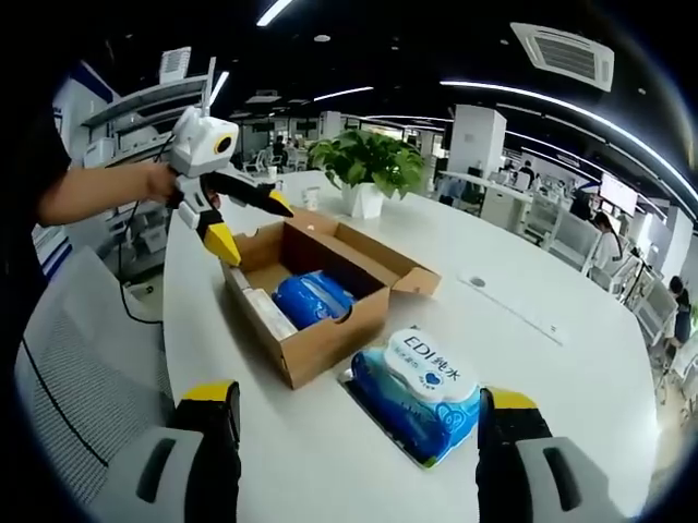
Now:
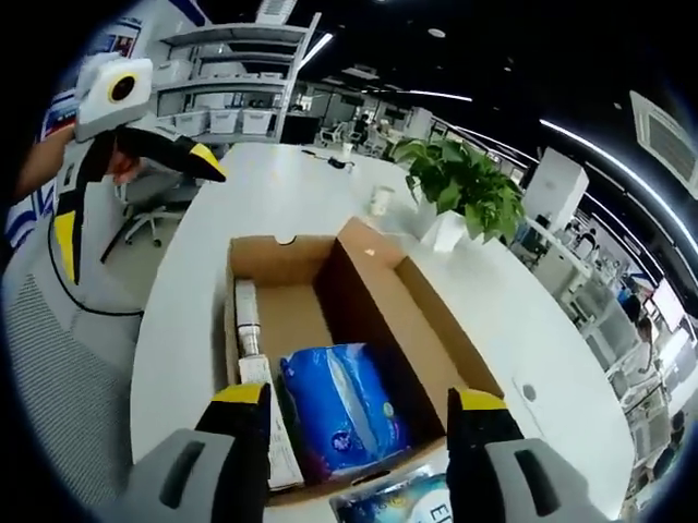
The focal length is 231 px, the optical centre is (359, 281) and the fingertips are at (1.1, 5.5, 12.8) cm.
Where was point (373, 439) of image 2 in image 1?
[340, 305]
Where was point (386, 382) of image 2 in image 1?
[342, 283]
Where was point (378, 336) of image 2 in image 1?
[332, 264]
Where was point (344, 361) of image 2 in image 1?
[311, 278]
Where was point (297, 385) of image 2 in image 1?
[286, 299]
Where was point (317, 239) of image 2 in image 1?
[272, 226]
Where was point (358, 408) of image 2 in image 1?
[327, 295]
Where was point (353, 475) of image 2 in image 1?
[332, 319]
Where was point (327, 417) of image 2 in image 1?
[309, 304]
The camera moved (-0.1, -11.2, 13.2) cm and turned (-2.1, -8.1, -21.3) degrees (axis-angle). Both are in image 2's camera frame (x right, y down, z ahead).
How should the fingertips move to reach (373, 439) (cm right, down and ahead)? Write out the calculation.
In image 1: (340, 305)
Lens distortion: too large to triangulate
Depth ≈ 16.3 cm
Right of the camera ≈ 1.2 cm
Down from the camera ≈ 13.5 cm
From the fingertips = (right, down, depth) - fingertips = (1.2, 13.5, 16.3) - (1.1, 5.5, 12.8) = (0.1, 8.0, 3.5) cm
Between the fingers? no
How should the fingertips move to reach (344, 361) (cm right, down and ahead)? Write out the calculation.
In image 1: (311, 278)
Lens distortion: small
With the camera's turn undone = (311, 278) rotated by (2.1, 8.1, 21.3) degrees = (349, 259)
Disparity in y = 259 - 361 = -102 px
Pixels from centre = 259 - 281 = -22 px
Depth = (focal length · move down - pixels from centre · move ahead) / disparity = (231 · (-11.2) - (-22) · 13.2) / (-102) = (-2587.2 - (-290.4)) / (-102) = -2296.8 / (-102) = 22.5 cm
Right of the camera ≈ -1.6 cm
Down from the camera ≈ 8.2 cm
From the fingertips = (right, down, depth) - fingertips = (-1.6, 8.2, 22.5) - (1.1, 5.5, 12.8) = (-2.7, 2.7, 9.7) cm
Between the fingers? no
